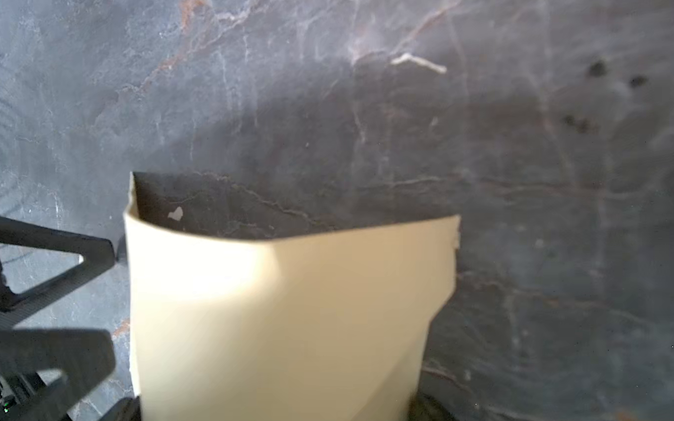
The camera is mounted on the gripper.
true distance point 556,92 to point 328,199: 60mm
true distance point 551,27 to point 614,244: 44mm
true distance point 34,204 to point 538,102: 328mm
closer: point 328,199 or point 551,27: point 551,27
